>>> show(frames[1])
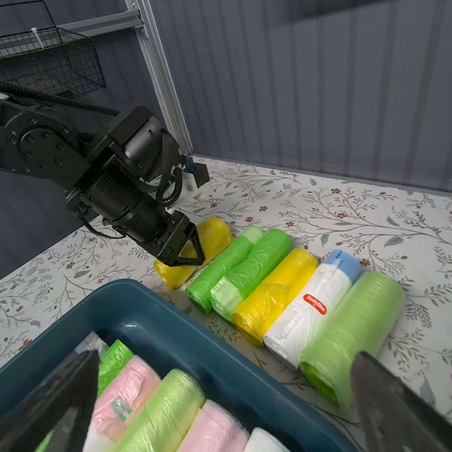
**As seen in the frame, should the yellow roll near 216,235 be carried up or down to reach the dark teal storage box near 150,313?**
down

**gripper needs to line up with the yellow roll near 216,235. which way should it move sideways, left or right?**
left

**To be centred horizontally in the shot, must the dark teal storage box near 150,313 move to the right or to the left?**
right

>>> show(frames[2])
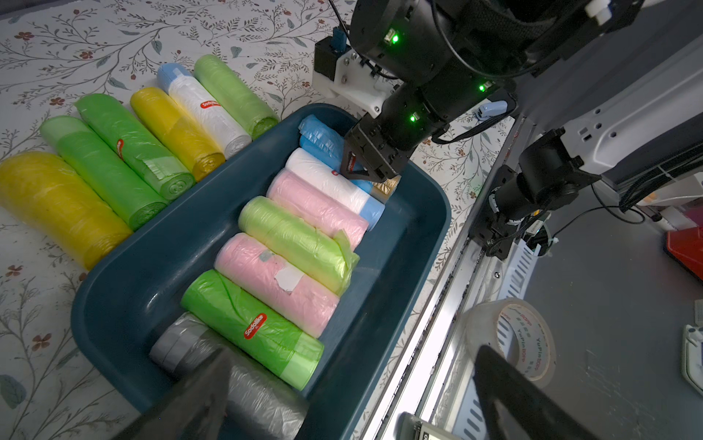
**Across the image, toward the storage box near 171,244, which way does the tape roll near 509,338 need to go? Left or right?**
left

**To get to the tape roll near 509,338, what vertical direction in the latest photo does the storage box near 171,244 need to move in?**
down

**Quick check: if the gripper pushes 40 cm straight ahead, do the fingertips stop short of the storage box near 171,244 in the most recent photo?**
no

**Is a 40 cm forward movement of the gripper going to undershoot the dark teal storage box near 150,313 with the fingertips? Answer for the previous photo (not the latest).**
no

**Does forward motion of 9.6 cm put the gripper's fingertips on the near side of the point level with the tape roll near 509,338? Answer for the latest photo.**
yes

